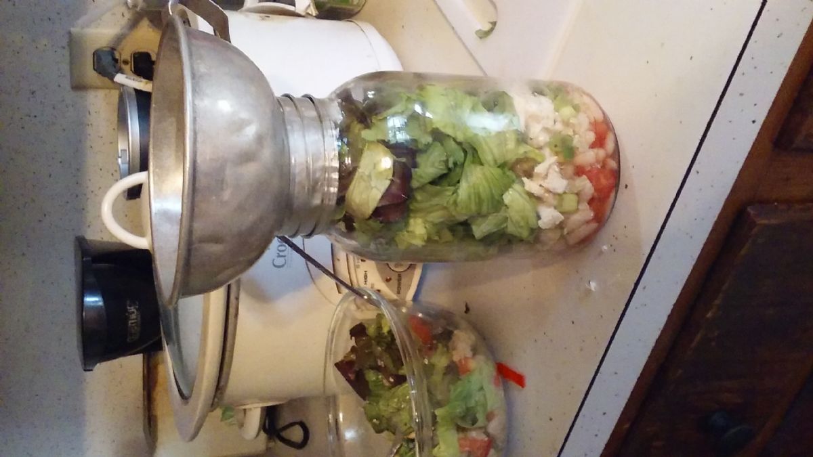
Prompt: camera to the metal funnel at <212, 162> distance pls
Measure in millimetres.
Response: 485 mm.

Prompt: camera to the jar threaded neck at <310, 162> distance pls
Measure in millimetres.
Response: 531 mm.

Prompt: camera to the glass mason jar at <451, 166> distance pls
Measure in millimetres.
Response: 563 mm.

